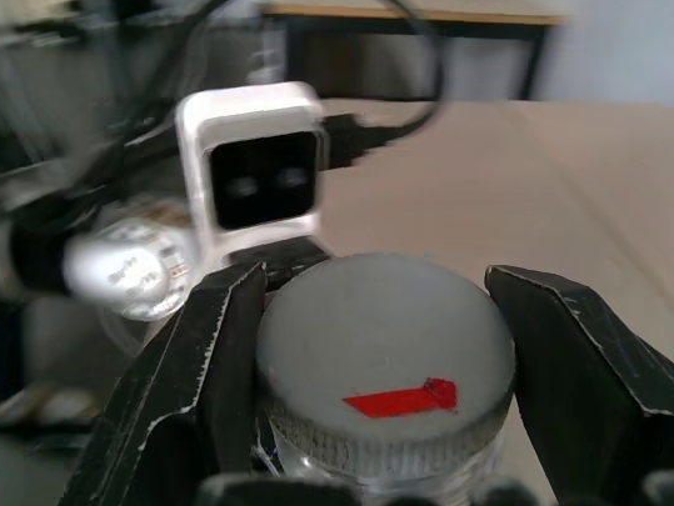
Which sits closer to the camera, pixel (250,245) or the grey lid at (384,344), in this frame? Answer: the grey lid at (384,344)
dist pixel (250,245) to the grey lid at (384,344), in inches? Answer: about 4.5 inches
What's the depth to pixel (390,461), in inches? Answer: about 2.9 inches
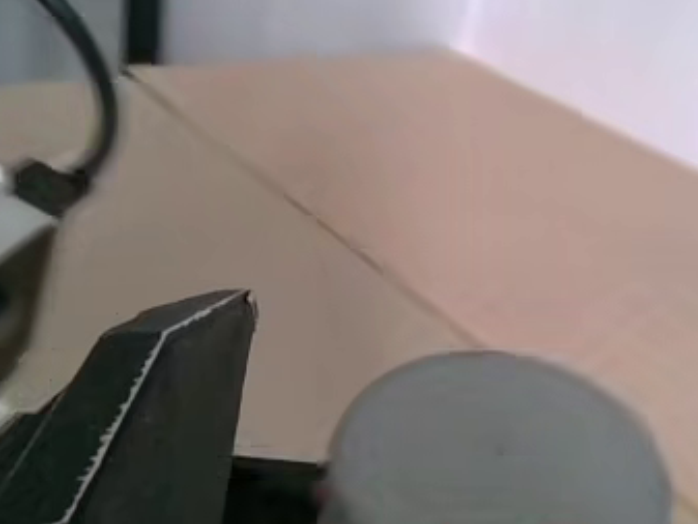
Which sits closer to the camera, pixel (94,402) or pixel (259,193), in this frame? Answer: pixel (94,402)
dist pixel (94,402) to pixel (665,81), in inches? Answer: about 30.9 inches
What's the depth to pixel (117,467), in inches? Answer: about 2.6 inches
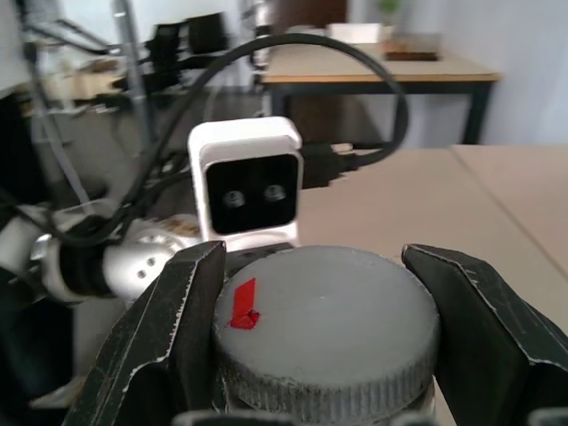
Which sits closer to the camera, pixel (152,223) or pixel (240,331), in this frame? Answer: pixel (240,331)
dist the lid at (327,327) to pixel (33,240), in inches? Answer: about 10.1 inches
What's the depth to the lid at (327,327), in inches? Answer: about 3.0 inches
